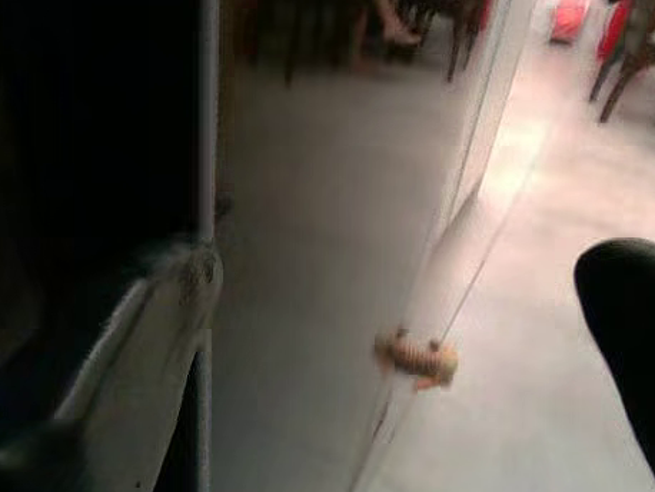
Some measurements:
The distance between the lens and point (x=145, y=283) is 76 mm.
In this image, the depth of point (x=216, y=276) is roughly 114 mm.
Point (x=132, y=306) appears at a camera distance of 72 mm.
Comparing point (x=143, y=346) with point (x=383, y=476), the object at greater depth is point (x=383, y=476).
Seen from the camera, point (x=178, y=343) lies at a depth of 86 mm.
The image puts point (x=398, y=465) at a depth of 933 mm.
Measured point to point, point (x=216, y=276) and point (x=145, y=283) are 37 mm apart.
